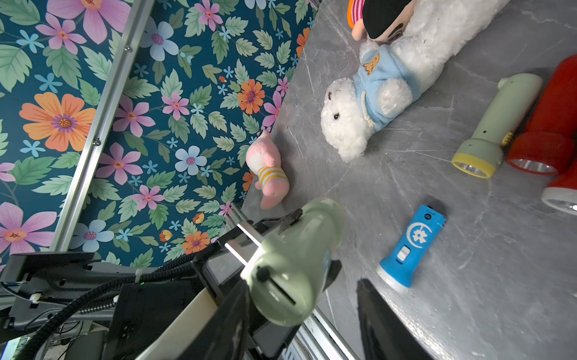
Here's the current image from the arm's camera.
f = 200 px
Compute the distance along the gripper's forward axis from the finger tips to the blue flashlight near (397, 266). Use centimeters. ~13.6 centimetres
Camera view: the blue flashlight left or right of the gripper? right
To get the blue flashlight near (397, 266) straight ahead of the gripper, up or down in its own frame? down
